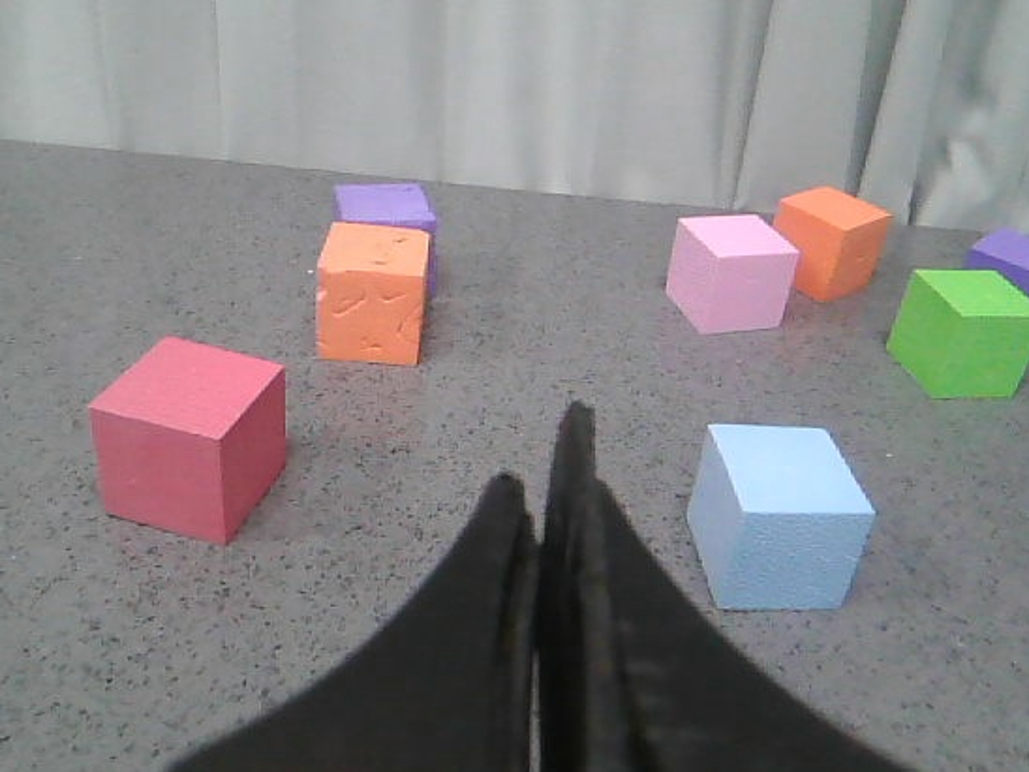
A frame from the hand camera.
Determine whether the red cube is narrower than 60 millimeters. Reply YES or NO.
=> NO
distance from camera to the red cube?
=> 391 millimeters
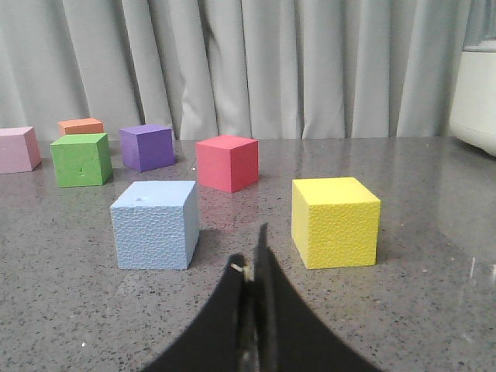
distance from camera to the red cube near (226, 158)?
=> 481 millimeters
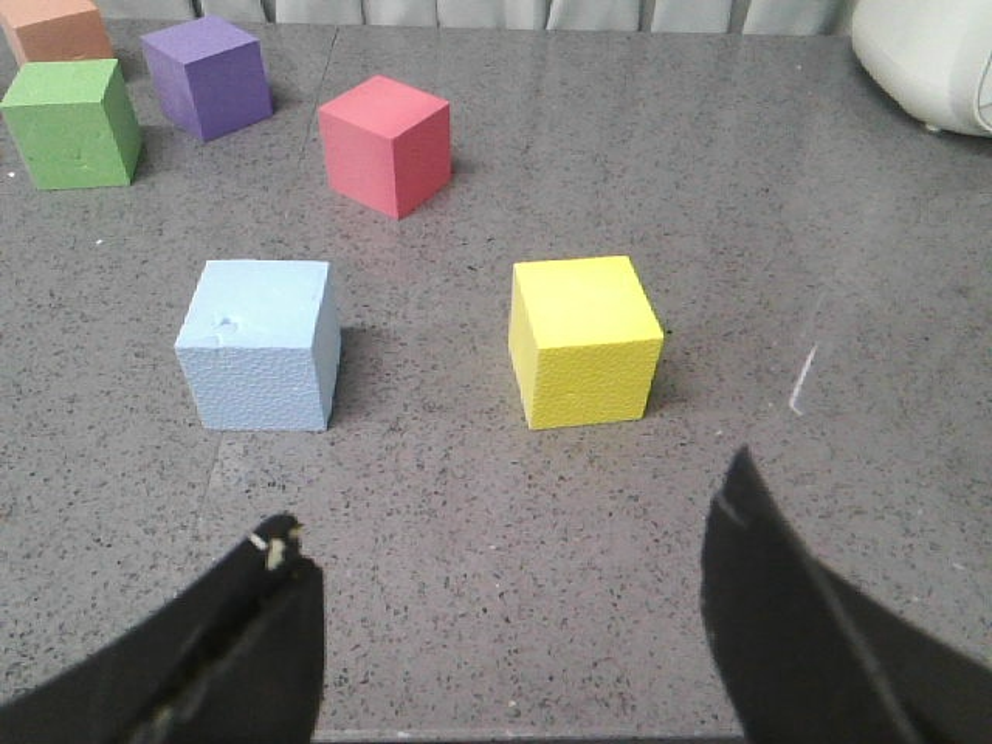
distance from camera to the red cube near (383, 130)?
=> 469 millimeters
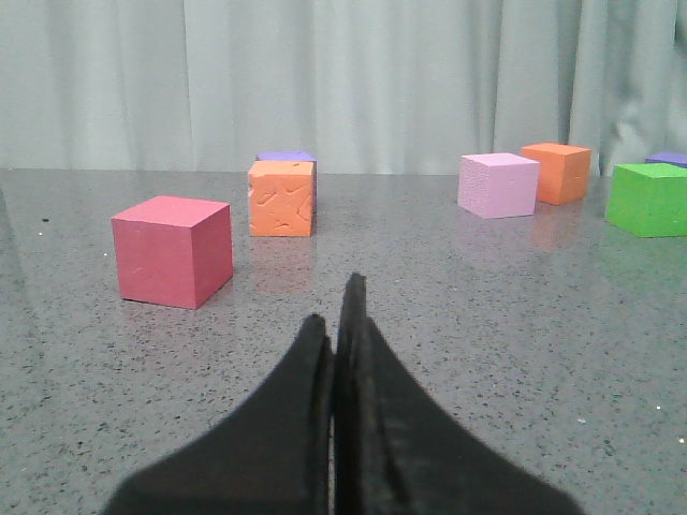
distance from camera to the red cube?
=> 352 millimeters
